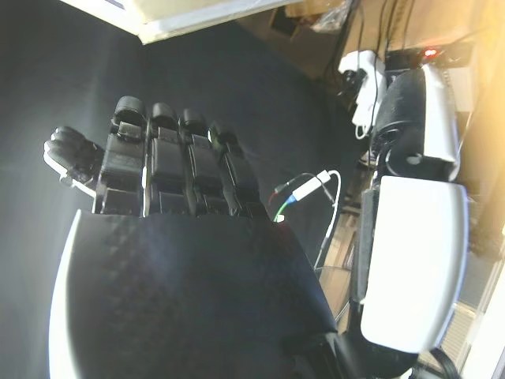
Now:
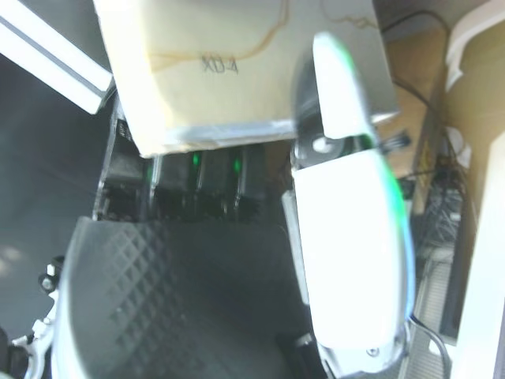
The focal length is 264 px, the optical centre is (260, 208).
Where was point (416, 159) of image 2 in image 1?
[476, 15]
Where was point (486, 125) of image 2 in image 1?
out of view
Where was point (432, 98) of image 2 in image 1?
out of view
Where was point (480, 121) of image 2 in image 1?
out of view
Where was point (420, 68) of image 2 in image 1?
out of view
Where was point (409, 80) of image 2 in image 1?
out of view
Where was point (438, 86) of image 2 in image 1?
out of view
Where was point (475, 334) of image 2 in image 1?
out of view
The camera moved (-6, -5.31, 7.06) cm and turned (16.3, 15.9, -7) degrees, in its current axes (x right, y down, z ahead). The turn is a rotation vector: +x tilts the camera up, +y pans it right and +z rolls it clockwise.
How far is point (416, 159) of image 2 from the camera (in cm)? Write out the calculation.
In image 1: (476, 15)
Lens distortion: too large to triangulate
Depth by eye ≈ 56.8 cm
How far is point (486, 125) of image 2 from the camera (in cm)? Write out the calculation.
In image 1: out of view, so can't triangulate
Depth by eye ≈ 65.2 cm
